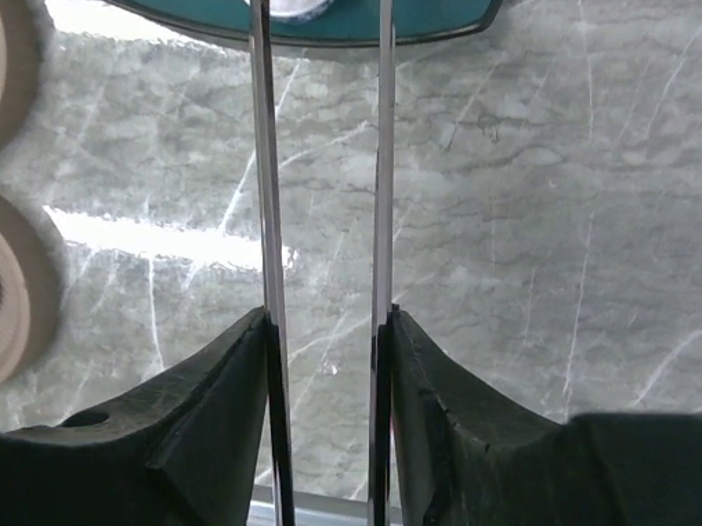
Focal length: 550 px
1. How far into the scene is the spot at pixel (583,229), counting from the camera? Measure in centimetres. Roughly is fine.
25 centimetres
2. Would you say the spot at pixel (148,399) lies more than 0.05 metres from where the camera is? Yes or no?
yes
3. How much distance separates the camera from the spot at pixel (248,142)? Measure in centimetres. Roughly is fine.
25 centimetres
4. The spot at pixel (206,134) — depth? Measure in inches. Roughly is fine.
10 inches
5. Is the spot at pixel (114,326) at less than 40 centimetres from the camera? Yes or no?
yes
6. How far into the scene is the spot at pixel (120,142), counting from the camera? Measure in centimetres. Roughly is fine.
25 centimetres
